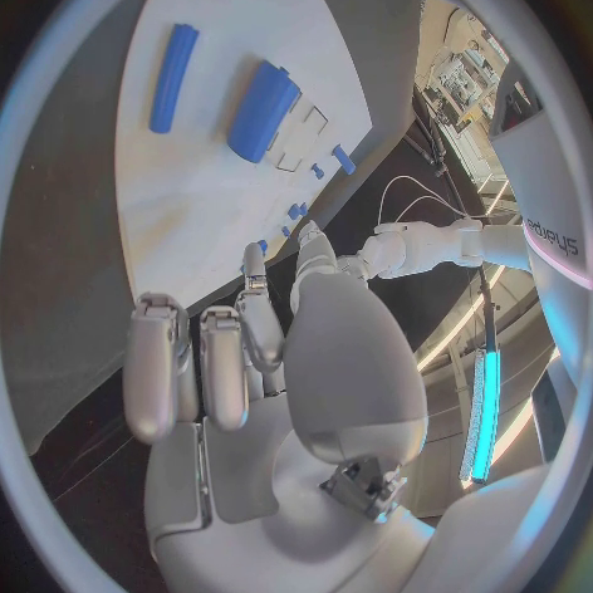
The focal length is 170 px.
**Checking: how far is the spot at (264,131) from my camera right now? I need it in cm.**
9.8 centimeters

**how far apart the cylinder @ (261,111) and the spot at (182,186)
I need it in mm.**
84 millimeters

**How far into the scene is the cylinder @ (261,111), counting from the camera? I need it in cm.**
8.7 centimeters

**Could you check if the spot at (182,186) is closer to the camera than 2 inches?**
no

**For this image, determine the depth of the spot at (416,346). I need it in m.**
1.031 meters

